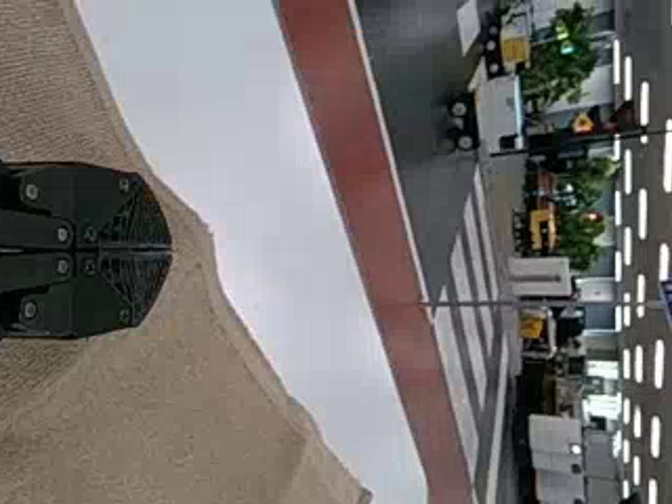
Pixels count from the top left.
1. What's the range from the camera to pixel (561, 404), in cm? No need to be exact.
892
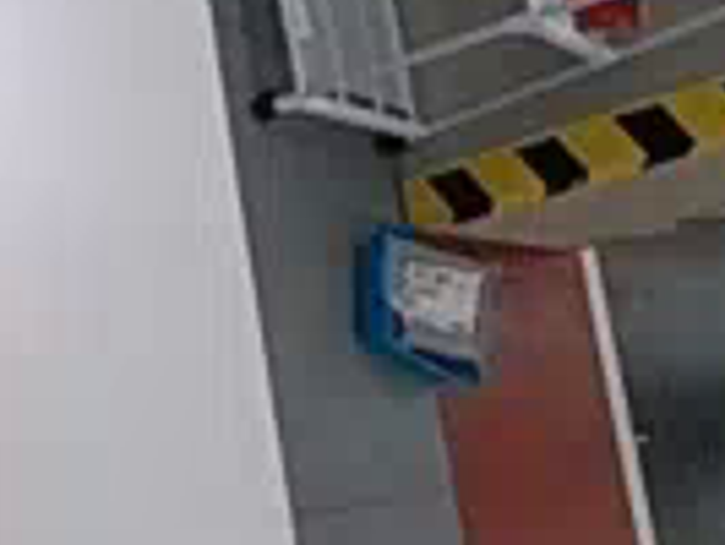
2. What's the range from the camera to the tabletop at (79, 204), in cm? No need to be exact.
40
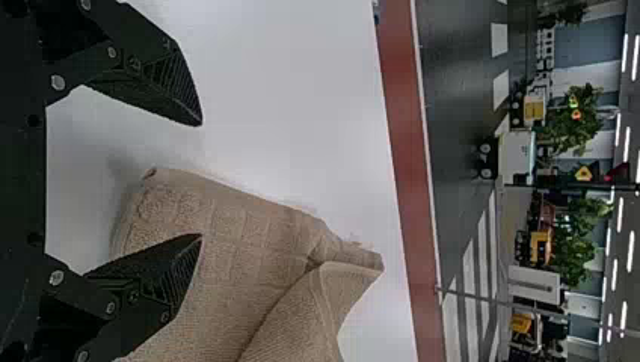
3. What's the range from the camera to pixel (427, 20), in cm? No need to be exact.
298
